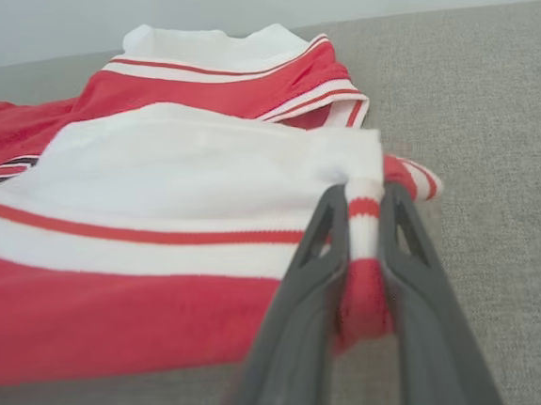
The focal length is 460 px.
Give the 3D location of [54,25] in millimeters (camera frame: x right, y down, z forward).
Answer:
(-280, -235, 678)

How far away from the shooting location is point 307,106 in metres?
0.26

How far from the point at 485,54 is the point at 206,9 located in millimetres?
427

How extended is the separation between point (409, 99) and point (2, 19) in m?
0.64

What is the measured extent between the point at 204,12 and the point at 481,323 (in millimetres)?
567

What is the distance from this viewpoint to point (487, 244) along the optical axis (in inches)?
6.63

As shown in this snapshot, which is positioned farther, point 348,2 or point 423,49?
point 348,2

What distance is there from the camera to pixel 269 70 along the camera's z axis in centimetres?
31.2

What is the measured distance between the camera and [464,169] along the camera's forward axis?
0.20 metres

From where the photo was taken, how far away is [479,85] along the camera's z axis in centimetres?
24.8

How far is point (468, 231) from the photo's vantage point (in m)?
0.18

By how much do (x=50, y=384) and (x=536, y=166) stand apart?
21.2cm

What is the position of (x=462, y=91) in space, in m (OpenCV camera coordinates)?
(0.109, -0.064, 0.247)

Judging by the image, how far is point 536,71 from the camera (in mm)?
244

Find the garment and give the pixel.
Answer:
(90, 225)

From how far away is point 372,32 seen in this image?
34.9cm

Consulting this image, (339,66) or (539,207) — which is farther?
(339,66)

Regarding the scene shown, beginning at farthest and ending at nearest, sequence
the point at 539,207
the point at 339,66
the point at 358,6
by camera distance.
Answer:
the point at 358,6 > the point at 339,66 > the point at 539,207
